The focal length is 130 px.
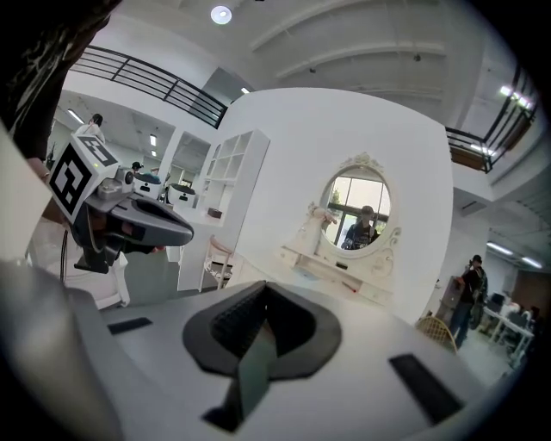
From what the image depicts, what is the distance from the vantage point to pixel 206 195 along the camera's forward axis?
1661mm

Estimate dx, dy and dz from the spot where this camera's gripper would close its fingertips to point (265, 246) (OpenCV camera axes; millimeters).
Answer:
(-54, 197, 1068)

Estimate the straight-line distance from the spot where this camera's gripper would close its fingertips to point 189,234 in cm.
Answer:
12.6

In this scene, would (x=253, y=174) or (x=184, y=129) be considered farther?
(x=184, y=129)

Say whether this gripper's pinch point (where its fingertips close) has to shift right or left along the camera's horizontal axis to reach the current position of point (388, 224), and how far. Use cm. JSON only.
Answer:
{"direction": "right", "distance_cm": 67.5}

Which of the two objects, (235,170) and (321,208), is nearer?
(321,208)

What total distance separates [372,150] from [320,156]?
15.29 inches

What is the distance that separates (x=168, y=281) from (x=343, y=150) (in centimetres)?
203.2

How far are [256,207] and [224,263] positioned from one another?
25.90 inches

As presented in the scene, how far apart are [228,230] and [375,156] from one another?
1.427m

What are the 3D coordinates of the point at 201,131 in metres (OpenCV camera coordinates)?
(-1.712, -2.127, 2.546)

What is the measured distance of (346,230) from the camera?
777 millimetres

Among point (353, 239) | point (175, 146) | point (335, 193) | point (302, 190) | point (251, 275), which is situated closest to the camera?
point (251, 275)

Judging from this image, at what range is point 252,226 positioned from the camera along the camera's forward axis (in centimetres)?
133.8

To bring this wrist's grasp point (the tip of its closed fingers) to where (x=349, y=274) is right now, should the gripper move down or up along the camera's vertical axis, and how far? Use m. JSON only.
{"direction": "down", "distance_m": 0.239}

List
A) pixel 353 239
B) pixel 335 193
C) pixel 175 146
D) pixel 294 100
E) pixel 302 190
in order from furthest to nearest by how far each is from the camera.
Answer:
pixel 175 146 > pixel 294 100 > pixel 302 190 > pixel 335 193 > pixel 353 239

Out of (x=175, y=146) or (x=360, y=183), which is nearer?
(x=360, y=183)

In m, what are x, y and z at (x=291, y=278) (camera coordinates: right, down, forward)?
(0.092, 0.281, 0.583)

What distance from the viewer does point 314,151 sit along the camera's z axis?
3.246 ft

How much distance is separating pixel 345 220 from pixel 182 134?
11.486 feet

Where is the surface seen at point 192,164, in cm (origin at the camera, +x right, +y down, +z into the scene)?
(-233.8, -160.5, 330.2)

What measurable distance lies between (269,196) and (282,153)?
0.465 meters

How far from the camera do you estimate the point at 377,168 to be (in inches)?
26.08

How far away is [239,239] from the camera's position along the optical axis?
145.0cm

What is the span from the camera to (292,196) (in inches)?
42.40

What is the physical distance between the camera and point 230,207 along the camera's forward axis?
4.174 ft

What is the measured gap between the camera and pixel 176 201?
200.9 cm
